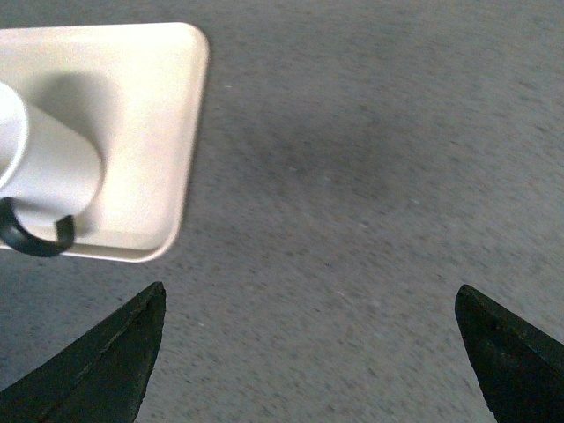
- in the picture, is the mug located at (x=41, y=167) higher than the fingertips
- yes
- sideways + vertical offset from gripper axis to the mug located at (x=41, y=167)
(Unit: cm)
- 17.6 cm left / 2.3 cm down
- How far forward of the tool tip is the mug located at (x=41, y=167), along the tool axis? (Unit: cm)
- 15.0 cm
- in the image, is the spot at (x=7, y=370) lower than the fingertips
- yes
